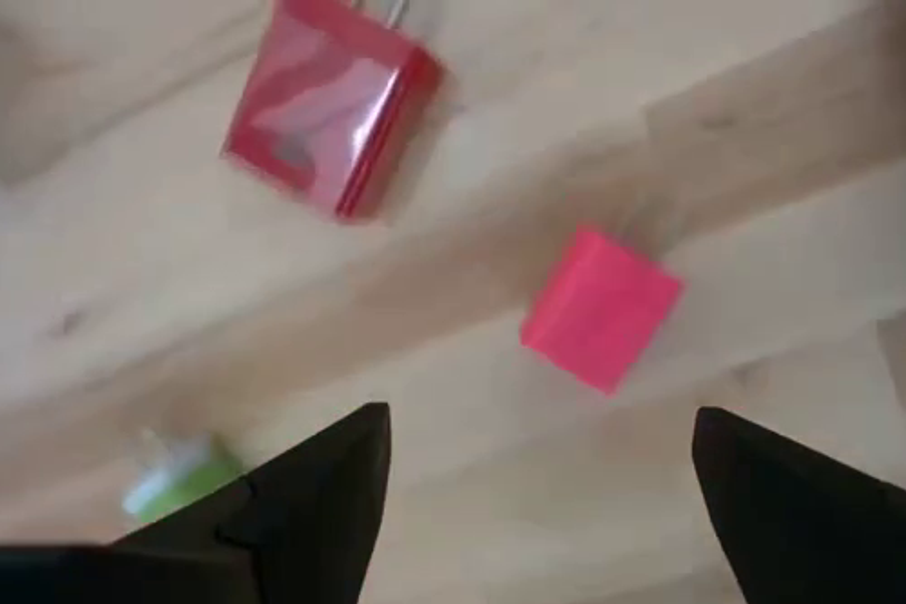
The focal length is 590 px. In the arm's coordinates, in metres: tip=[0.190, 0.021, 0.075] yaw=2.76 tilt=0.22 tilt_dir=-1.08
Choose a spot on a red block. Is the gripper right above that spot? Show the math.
Red block: pixel (598, 311)
Going straight down, the gripper lands at: (565, 348)
Gap right in the picture: about 0.009 m
Gap up in the picture: about 0.011 m
Picture right, in the arm's axes = (cos(yaw), sin(yaw)) = (cos(2.76), sin(2.76)) = (-0.928, 0.372)
Picture up, in the arm's axes = (-sin(yaw), cos(yaw)) = (-0.372, -0.928)
Move = gap right * picture right + gap up * picture up = 0.009 * (-0.928, 0.372) + 0.011 * (-0.372, -0.928) = (-0.012, -0.007) m
New position = tip + move = (0.190, 0.021) + (-0.012, -0.007) = (0.178, 0.014) m
Distance to move = sqrt((-0.012)^2 + (-0.007)^2) = 0.014 m
Lined up (within 0.02 m)? 0.014 < 0.02, so yes
